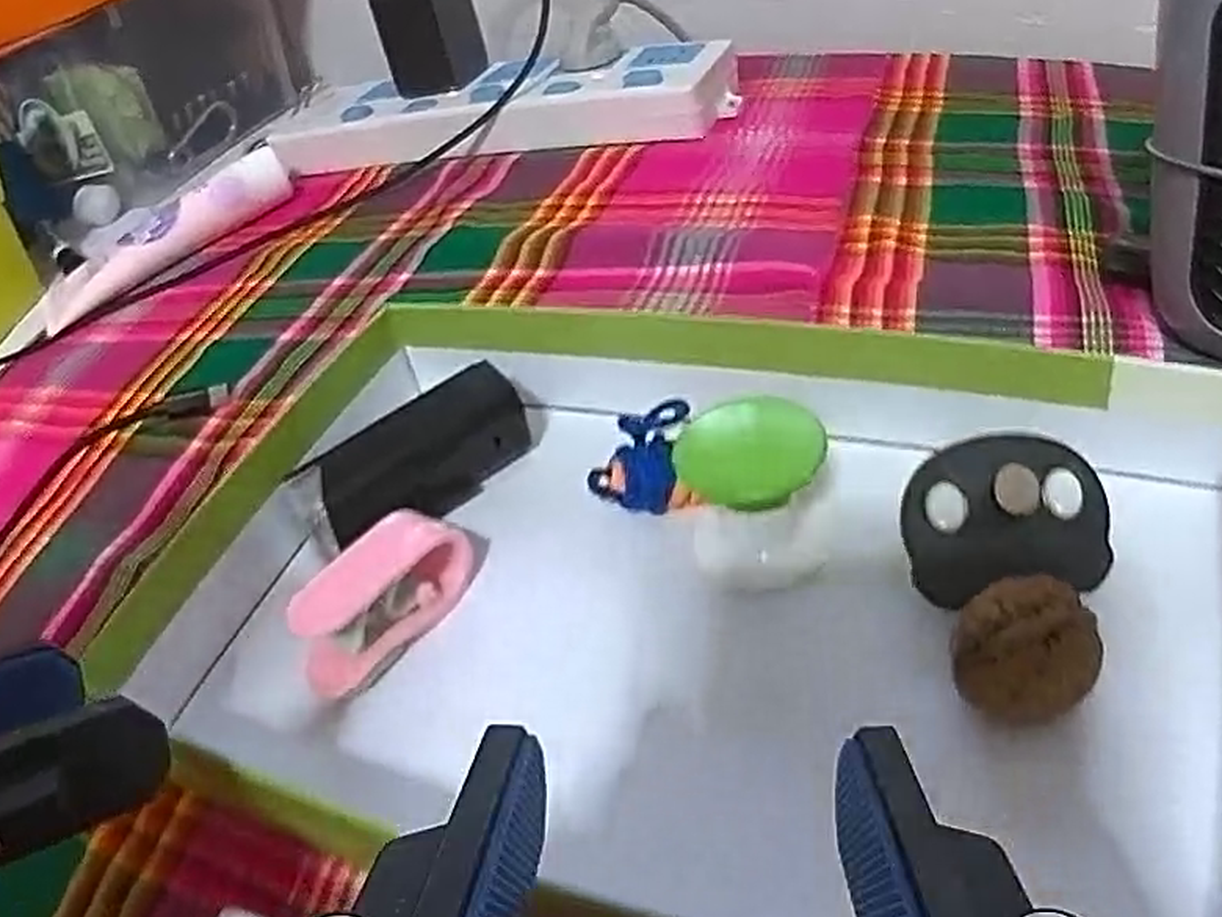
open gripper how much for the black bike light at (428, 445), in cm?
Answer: It's about 3.0 cm across.
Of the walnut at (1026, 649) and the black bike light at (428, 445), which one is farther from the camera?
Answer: I think the black bike light.
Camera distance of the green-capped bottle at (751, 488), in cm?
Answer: It's about 19.7 cm away.
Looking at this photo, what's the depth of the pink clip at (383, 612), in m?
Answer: That's 0.211 m.
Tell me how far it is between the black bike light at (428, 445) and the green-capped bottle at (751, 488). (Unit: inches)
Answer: 3.4 in or so.
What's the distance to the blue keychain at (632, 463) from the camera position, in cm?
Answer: The blue keychain at (632, 463) sits about 22.5 cm away.
